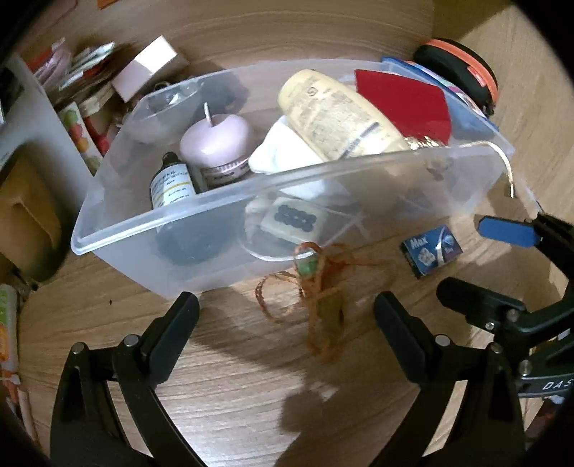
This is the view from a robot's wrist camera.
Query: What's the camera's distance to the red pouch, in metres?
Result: 0.117
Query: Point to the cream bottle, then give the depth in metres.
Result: (333, 111), 0.108 m
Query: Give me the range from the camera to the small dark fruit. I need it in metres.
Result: Can't see any small dark fruit.
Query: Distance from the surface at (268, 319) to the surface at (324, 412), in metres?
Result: 0.060
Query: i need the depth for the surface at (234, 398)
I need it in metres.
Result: 0.086
